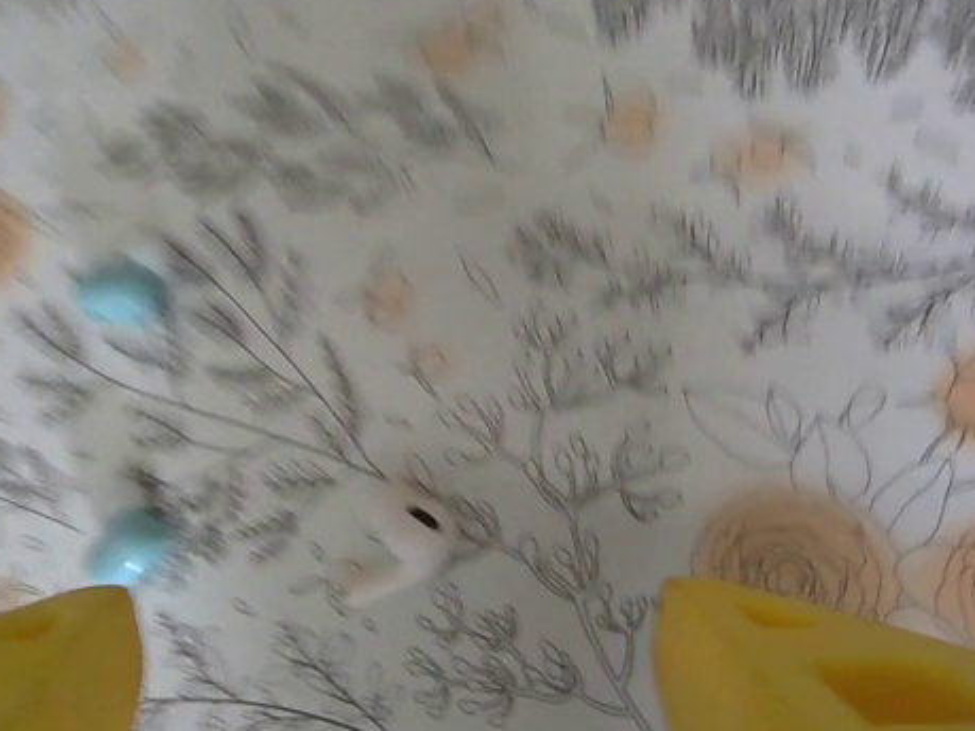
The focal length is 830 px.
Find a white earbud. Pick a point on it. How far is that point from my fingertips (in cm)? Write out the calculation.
Where the fingertips would meet: pixel (399, 623), depth: about 9.3 cm
White earbud: pixel (417, 530), depth: about 19.3 cm
Forward = object depth - fingertip depth = 19.3 - 9.3 = 10.0 cm
Right of the fingertips: about 0.6 cm
Down from the fingertips: about 1.6 cm
Total distance = sqrt(forward^2 + right^2 + down^2) = sqrt(10.0^2 + 0.6^2 + 1.6^2) = 10.1 cm
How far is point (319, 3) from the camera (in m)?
0.212
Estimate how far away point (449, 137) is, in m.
0.201
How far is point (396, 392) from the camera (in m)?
0.198
